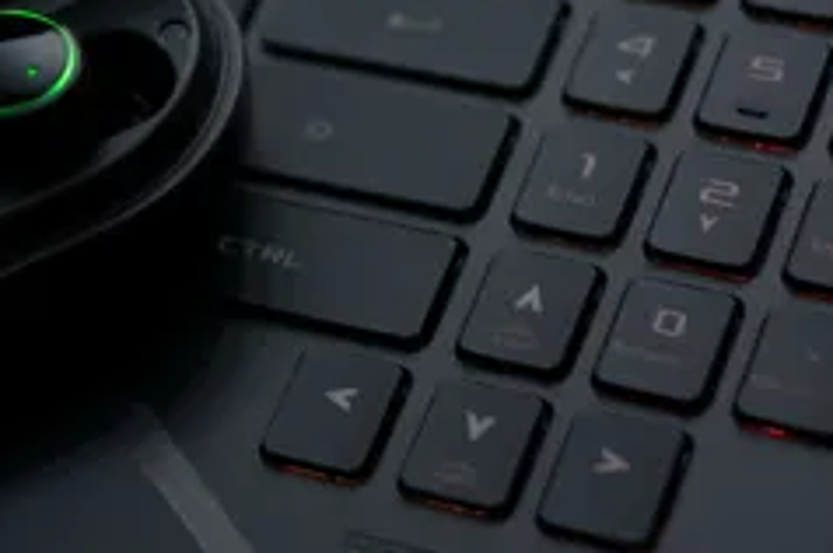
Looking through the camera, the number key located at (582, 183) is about 16.0 inches away.
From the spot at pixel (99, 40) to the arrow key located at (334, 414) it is 2.0 inches.
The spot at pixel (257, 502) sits 15.5 inches from the camera.
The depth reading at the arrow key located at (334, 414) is 15.6 inches.
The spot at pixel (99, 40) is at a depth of 16.3 inches.
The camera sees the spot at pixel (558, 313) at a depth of 15.6 inches.
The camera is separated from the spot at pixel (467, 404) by 15.4 inches.
